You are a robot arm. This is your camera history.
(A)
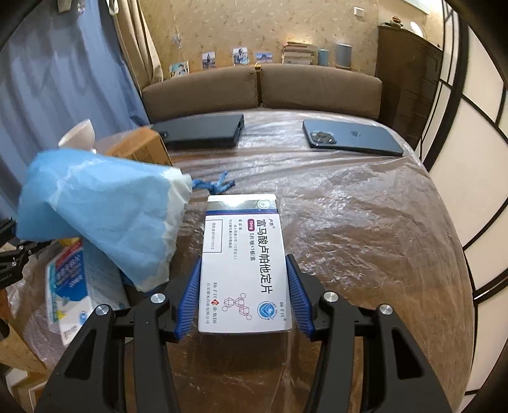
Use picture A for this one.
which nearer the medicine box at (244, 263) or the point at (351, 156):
medicine box at (244, 263)
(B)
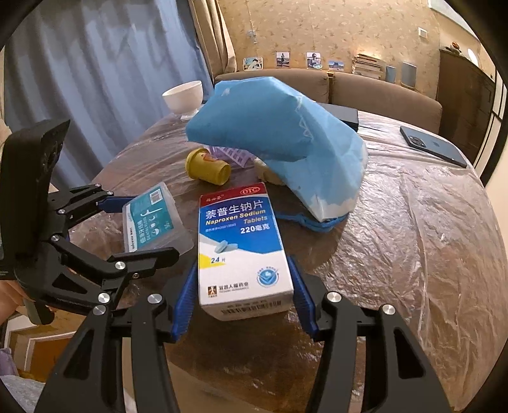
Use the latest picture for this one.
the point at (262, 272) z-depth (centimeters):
9.2
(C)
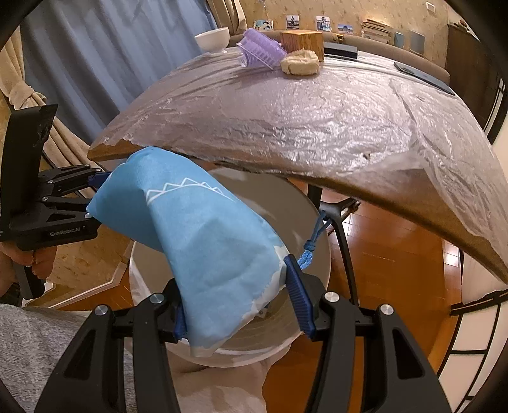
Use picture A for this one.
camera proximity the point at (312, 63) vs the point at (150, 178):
point at (150, 178)
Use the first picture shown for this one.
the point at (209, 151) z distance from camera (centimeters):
23.0
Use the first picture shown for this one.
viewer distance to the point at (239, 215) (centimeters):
12.9
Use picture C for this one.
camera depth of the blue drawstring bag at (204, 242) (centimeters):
9.0
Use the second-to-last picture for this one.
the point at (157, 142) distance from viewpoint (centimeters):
32.1
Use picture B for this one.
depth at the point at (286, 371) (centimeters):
9.0
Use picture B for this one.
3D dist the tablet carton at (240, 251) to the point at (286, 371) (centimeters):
8.3
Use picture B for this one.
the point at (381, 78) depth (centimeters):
96.1
